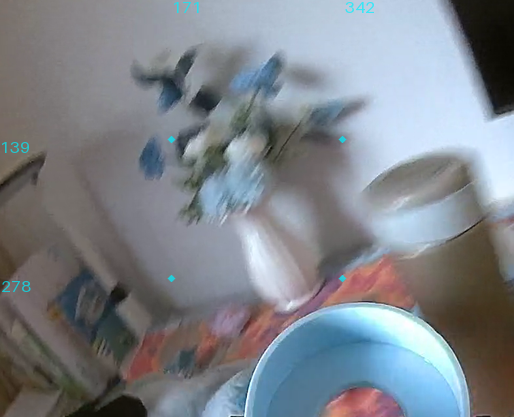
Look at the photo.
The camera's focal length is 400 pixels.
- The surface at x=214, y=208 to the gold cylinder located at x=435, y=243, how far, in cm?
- approx 37.1 cm
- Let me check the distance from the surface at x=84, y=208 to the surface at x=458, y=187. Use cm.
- About 69.4 cm.
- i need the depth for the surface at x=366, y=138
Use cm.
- Somewhere near 56.9 cm.
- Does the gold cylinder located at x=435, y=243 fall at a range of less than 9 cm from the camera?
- No.
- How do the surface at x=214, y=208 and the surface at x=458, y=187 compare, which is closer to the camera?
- Going with the surface at x=458, y=187.
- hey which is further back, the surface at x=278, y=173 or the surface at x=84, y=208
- Looks like the surface at x=84, y=208.
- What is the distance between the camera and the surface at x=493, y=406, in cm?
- It's 22.6 cm away.
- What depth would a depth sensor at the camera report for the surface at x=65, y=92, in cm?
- Roughly 66.4 cm.
